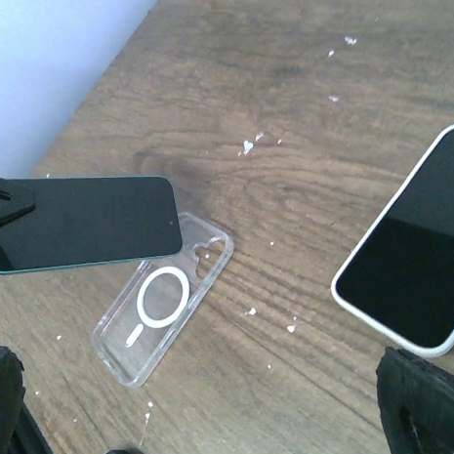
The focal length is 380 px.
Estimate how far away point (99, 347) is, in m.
0.35
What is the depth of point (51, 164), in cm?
56.0
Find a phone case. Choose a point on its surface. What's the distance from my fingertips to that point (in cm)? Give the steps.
Where the fingertips would meet: at (199, 371), depth ≈ 9.5 cm
Phone case: at (159, 298), depth ≈ 34.2 cm
Ahead = object depth - fingertip depth = 34.2 - 9.5 = 24.7 cm
Right of the fingertips ≈ -3.2 cm
Down from the fingertips ≈ 2.3 cm
Total distance = sqrt(ahead^2 + right^2 + down^2) = sqrt(24.7^2 + (-3.2)^2 + 2.3^2) = 25.0 cm
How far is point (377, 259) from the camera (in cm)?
24.6
